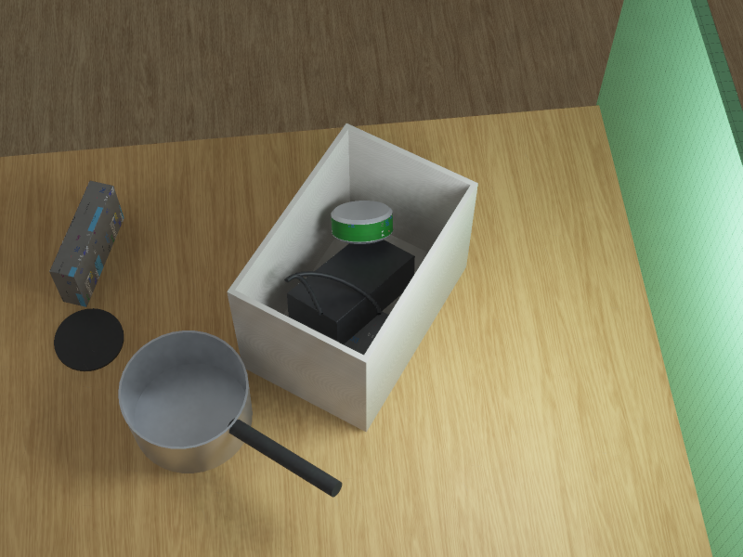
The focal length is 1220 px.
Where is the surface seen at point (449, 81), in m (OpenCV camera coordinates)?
(0.193, -0.487, 3.004)

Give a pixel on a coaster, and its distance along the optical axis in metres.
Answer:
(88, 340), 1.730 metres

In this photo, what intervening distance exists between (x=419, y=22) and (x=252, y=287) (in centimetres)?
167.9

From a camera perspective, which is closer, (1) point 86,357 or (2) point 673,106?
(2) point 673,106

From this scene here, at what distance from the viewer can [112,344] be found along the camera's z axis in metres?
1.727

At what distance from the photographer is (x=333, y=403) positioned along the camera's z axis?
164.3 centimetres

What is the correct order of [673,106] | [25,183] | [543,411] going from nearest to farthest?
[673,106], [543,411], [25,183]

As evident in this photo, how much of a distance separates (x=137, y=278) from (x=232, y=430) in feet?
1.098

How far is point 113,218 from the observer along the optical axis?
1.790 metres

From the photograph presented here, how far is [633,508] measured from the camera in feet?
5.298

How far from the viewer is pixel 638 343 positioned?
68.32 inches

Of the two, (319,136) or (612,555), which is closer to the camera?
(612,555)

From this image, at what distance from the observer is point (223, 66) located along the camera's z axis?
302.5 cm

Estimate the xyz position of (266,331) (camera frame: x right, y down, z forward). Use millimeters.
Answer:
(-135, 68, 1563)

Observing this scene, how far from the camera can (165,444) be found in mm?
1653

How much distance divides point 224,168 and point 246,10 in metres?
1.340

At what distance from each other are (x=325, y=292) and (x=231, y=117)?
4.672 feet

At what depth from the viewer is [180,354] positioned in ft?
5.527
